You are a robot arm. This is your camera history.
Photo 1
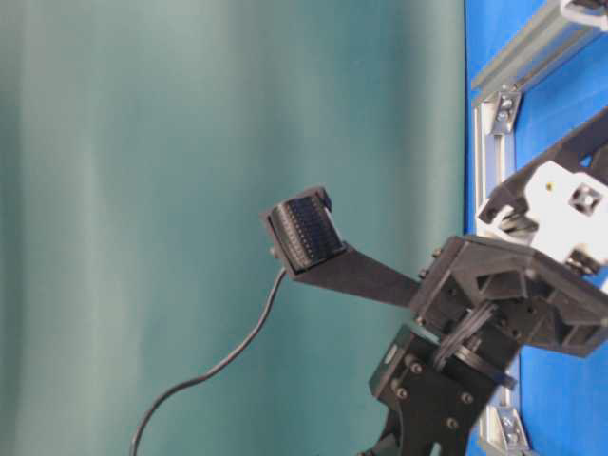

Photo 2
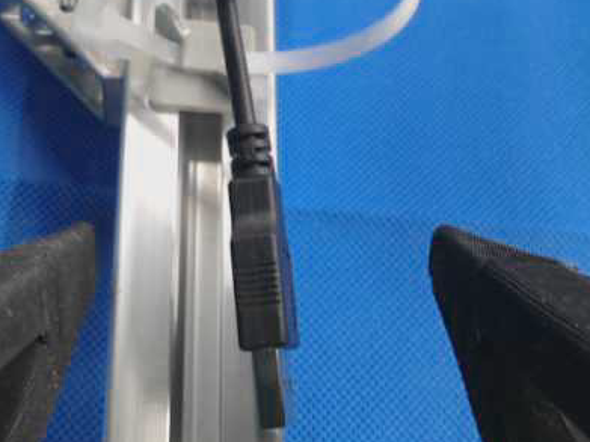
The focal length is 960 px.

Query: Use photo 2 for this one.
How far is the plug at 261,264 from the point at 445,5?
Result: Looks like 11.8 cm.
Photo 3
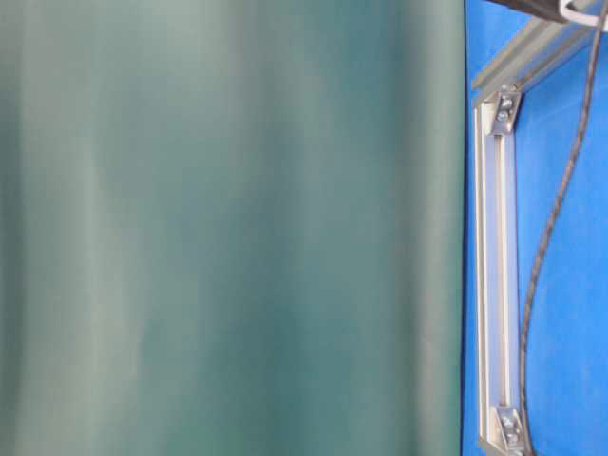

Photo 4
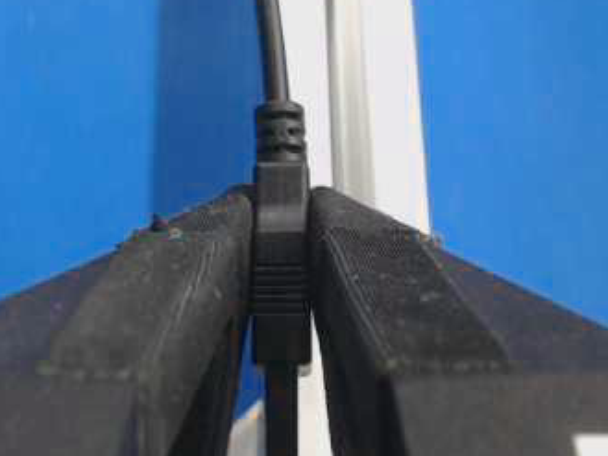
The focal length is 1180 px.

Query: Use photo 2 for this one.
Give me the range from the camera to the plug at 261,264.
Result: The depth is 14.7 cm.
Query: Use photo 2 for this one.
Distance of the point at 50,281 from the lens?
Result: Estimated at 13.0 cm.
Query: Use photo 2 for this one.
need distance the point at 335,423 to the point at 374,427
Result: approx 0.8 cm
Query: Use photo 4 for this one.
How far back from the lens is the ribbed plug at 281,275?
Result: Around 15.1 cm.
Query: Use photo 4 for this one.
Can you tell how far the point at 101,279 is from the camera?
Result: The point at 101,279 sits about 10.2 cm away.
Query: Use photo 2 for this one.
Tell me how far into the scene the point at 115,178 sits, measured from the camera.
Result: The point at 115,178 sits about 20.1 cm away.
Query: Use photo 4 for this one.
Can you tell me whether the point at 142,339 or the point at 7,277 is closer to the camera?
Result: It looks like the point at 142,339 is nearer.
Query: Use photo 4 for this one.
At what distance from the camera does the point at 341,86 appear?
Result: Roughly 24.1 cm from the viewpoint.
